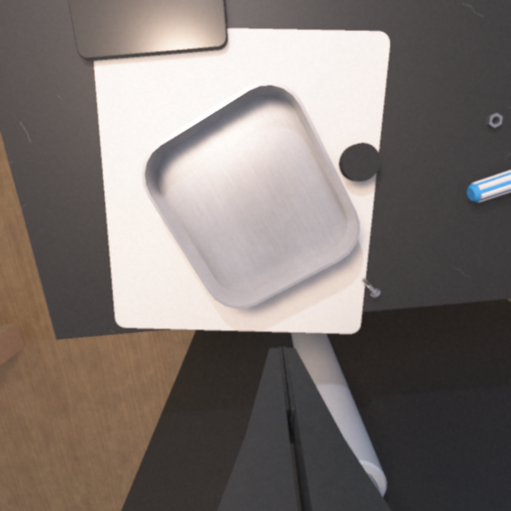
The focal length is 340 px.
[request] To grab the phone, do I steer left or right? Tell me briefly.
[reply] Left, as far as I can tell.
[request] Question for the scene: gripper goes 20cm ahead in its facing direction — is the bolt still beyond it?
[reply] yes
[request] pointing line of jaws within 3cm of the tray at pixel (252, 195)
[reply] no
[request] Quick check: the nut or the spot at pixel (234, 267), which is closer to the claw? Tell me briefly.
[reply] Closest is the spot at pixel (234, 267).
[request] my fingertips and the cap, less than 48cm apart?
[reply] yes
[request] Horizontal and vertical move so the jaws point at the spot at pixel (283, 183) (centimetres)? Reply in plain English.
[reply] 1.7cm right and 6.6cm up to line up with the spot at pixel (283, 183).
[request] Distance between end-effector fingertips and the spot at pixel (52, 89) (centimetres)? Tell me briefly.
[reply] Close to 39.3cm.
[request] How much farther forward along the gripper's axis is the phone than the fingertips (centimetres)? Tell me briefly.
[reply] 25.8cm or so.
